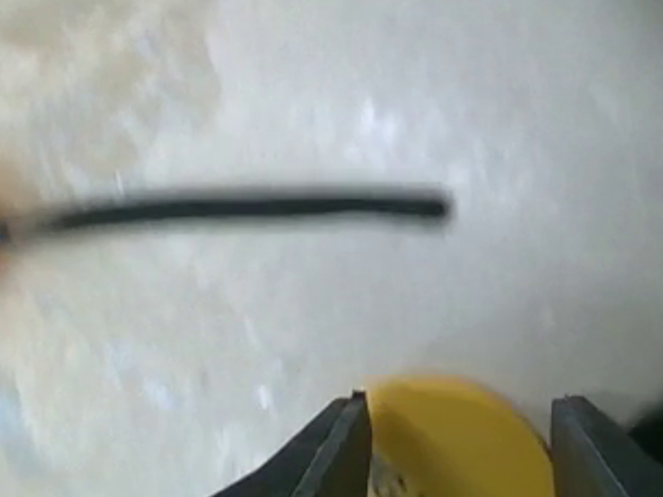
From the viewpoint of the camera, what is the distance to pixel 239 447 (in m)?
0.18

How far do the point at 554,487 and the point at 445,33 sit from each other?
0.08 meters

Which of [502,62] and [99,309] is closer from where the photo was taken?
[502,62]

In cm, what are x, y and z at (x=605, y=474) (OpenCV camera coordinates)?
(3.0, 2.5, 10.2)

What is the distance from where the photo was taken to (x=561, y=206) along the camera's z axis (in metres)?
0.15

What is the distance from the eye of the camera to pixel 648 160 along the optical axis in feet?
0.48

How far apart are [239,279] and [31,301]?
0.04m

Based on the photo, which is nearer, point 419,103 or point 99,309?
point 419,103

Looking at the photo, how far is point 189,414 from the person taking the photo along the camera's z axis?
7.05 inches

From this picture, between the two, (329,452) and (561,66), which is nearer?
(329,452)

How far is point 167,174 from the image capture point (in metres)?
0.18

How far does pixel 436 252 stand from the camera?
160 millimetres

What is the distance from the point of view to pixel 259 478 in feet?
0.35

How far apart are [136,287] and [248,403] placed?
3.0 cm

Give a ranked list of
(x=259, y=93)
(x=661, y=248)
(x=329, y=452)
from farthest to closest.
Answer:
(x=259, y=93)
(x=661, y=248)
(x=329, y=452)

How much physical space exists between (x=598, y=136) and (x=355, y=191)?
0.04 m

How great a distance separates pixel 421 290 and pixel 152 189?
0.05 meters

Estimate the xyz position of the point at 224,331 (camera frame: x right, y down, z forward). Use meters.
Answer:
(-0.018, 0.015, 0.176)

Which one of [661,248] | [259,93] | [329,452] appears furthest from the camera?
[259,93]

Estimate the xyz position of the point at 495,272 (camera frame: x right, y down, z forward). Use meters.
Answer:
(0.027, 0.004, 0.156)

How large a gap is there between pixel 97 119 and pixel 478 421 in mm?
90

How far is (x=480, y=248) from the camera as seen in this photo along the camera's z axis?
0.16m

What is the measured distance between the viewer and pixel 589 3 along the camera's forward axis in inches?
5.83
